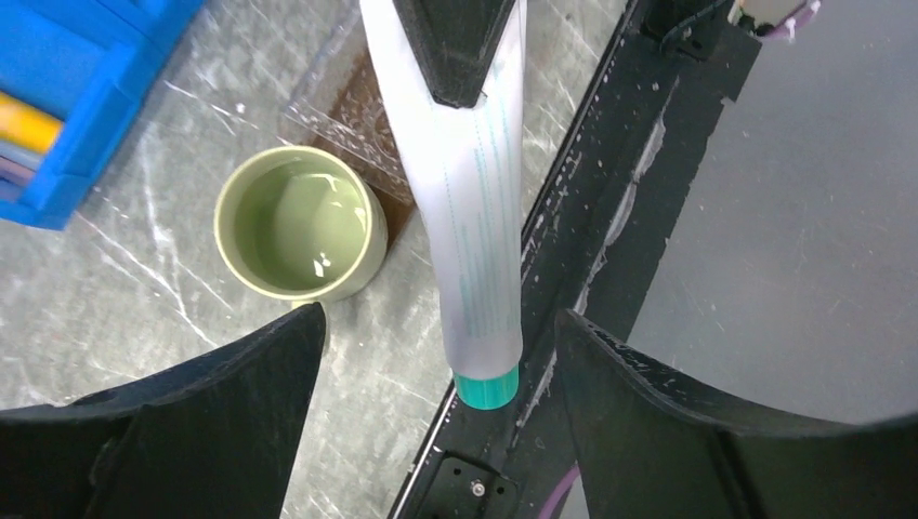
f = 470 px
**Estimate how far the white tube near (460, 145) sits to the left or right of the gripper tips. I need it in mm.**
7 mm to the right.

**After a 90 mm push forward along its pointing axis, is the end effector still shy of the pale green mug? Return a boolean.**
true

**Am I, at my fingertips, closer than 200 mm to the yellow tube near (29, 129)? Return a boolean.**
false

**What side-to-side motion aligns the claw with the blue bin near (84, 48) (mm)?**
It comes to 292 mm to the left.

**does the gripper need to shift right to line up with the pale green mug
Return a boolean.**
false

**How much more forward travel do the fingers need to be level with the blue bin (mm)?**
It's 279 mm.

